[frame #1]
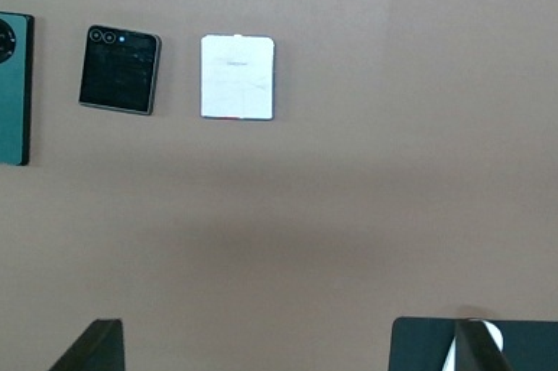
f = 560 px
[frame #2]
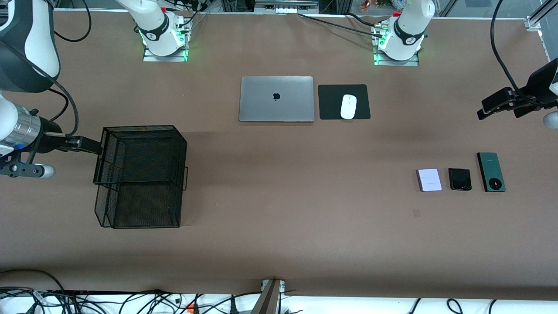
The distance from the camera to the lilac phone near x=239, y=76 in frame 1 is 58.3 cm.
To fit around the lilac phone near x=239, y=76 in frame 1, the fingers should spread 7.6 cm.
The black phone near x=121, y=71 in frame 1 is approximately 7.6 cm in width.
